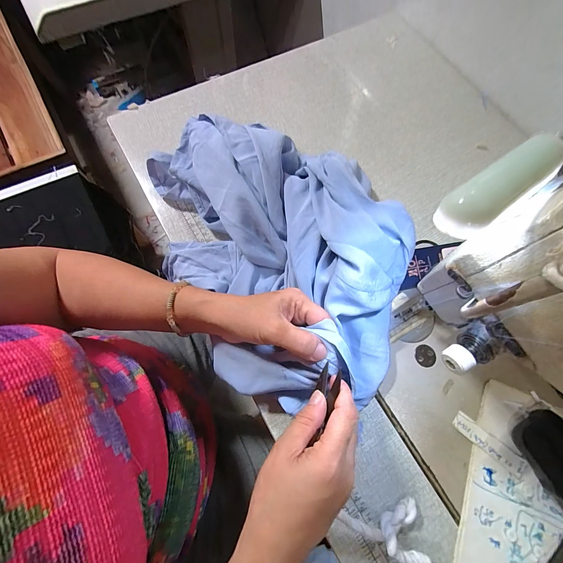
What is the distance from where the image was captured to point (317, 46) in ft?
1.530

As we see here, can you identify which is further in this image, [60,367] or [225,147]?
[225,147]

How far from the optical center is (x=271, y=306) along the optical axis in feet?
0.818

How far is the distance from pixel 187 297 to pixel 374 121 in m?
0.381

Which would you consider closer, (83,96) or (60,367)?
(60,367)

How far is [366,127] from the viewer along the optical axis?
41.8cm

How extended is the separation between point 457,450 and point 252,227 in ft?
1.036

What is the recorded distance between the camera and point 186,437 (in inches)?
12.69

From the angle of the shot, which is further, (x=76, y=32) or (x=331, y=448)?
(x=76, y=32)

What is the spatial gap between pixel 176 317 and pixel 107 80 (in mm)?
1486

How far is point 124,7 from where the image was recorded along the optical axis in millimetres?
488

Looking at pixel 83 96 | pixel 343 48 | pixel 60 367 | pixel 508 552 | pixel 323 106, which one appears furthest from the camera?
pixel 83 96

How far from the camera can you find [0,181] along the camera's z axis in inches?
26.40

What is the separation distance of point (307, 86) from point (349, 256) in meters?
0.340

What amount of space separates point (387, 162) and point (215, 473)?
52.6cm

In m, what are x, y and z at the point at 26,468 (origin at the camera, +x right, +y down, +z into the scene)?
(-0.160, 0.117, 0.174)

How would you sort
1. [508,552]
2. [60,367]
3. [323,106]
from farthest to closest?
[323,106], [508,552], [60,367]

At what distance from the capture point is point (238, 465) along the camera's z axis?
16.59 inches

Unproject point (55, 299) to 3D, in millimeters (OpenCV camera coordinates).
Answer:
(-226, 18, 276)

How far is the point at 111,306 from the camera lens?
10.89 inches

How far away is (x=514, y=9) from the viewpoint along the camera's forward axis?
1.261 feet

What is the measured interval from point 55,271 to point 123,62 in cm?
163.0

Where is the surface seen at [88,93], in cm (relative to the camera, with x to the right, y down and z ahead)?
(-88.4, -86.2, 126.8)
